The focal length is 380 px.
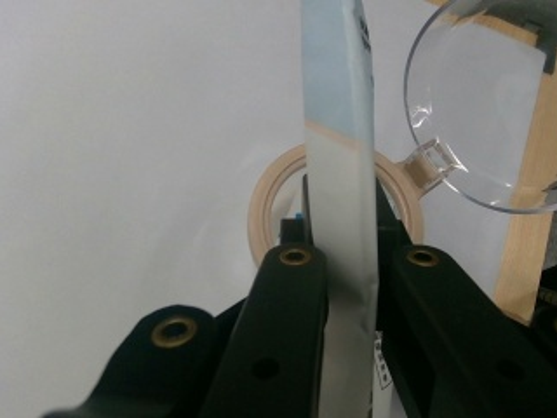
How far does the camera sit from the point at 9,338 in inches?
9.32

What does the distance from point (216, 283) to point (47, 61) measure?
0.660 ft

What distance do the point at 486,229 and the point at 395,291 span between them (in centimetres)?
23.4

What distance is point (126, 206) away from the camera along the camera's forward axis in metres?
0.260

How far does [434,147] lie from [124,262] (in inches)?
7.83

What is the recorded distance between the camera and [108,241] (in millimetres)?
253

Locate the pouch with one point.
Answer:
[338, 131]

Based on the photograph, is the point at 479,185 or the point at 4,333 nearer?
the point at 479,185

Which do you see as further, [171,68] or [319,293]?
[171,68]

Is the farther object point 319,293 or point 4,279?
point 4,279

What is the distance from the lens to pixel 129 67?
28.6 centimetres

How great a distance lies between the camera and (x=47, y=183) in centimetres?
26.2

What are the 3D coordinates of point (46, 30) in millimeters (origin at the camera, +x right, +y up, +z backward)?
(-170, 131, -291)

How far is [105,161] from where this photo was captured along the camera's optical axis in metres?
0.267

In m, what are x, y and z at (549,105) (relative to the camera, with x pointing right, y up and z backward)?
(0.226, 0.087, -0.296)

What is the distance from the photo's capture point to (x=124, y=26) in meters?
0.295

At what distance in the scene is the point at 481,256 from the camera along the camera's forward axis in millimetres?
260

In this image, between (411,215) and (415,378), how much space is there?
0.112 m
